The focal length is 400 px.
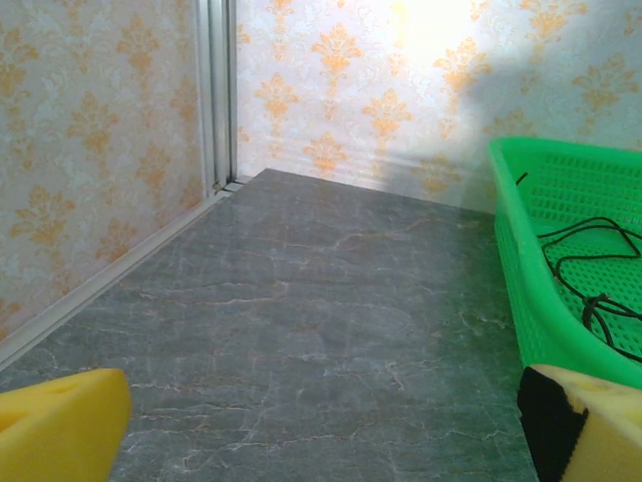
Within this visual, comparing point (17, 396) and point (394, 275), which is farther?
point (394, 275)

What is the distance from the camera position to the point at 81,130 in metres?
0.341

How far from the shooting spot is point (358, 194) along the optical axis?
1.644 ft

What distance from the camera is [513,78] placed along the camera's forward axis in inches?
16.52

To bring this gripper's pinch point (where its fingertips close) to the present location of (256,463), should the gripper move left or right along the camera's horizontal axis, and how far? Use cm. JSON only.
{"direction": "left", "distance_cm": 3.1}

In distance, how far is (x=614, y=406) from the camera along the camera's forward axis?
69mm

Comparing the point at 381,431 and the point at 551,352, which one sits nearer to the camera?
the point at 551,352

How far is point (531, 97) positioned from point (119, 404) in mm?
474

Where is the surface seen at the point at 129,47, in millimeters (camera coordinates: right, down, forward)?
(-177, -184, 371)

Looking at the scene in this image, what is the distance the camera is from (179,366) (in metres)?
0.245

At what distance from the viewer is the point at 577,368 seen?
0.159m

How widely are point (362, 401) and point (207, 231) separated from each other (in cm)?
23.0

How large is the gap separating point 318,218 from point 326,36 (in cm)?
21.4

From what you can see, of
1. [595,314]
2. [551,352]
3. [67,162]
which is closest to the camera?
[551,352]

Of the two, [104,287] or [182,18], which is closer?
[104,287]

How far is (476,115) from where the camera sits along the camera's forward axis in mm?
447

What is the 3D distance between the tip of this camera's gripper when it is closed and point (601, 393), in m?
0.057

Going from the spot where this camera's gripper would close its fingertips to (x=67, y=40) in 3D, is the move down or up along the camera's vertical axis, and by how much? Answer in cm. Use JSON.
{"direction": "up", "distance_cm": 19.4}

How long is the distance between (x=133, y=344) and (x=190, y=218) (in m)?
0.218

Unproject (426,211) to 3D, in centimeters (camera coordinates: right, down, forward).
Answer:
(13.3, -3.7, 47.6)

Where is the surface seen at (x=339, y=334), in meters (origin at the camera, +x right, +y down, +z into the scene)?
(0.017, 0.066, 0.281)

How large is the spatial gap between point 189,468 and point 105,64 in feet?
1.105

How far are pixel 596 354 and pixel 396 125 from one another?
1.233 ft

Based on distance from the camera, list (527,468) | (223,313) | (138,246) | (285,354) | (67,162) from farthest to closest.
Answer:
(138,246)
(67,162)
(223,313)
(285,354)
(527,468)

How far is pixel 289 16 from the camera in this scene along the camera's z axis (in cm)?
45.7

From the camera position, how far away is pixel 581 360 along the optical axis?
155 mm

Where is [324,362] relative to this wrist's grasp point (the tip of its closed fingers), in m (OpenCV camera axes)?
(0.004, 0.044, 0.165)
